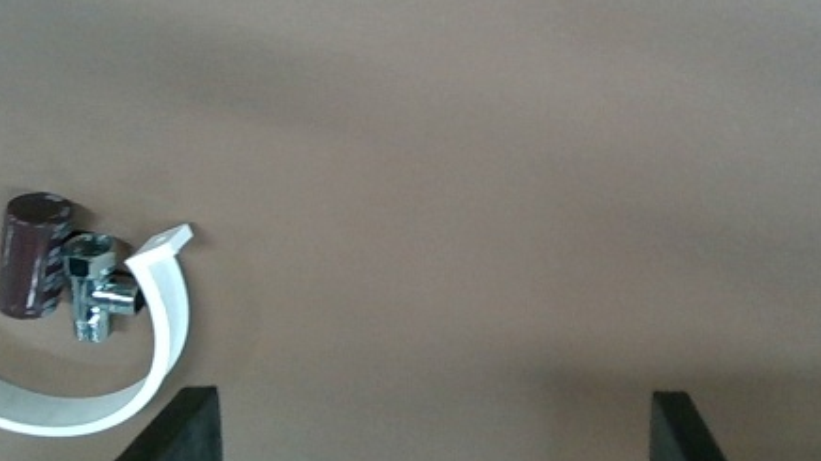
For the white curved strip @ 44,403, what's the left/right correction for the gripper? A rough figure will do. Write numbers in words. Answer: twenty-four centimetres left
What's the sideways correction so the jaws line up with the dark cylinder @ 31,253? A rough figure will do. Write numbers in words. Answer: twenty-one centimetres left
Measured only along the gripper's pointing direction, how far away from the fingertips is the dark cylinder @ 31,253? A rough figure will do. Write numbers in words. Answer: twenty centimetres
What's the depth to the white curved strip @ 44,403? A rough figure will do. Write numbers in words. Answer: forty-two centimetres
